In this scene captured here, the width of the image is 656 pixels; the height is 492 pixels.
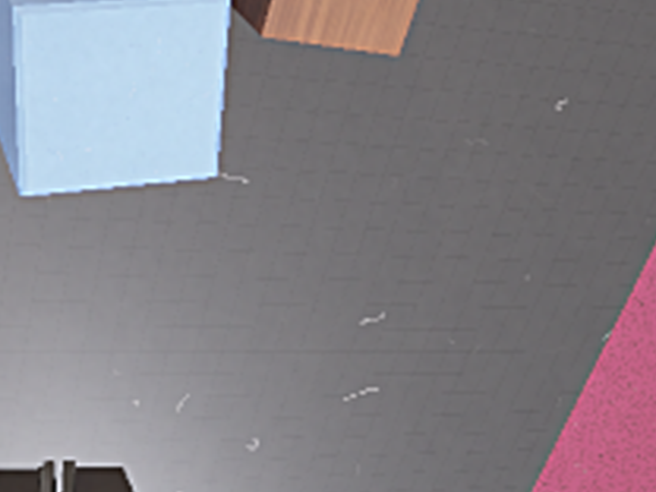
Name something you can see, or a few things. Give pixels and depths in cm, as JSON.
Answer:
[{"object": "block", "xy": [102, 55], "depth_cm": 21.9}]

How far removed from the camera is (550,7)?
0.33 m

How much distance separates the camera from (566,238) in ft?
1.24

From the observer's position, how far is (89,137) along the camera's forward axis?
22.7 cm

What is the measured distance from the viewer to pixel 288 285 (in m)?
0.34
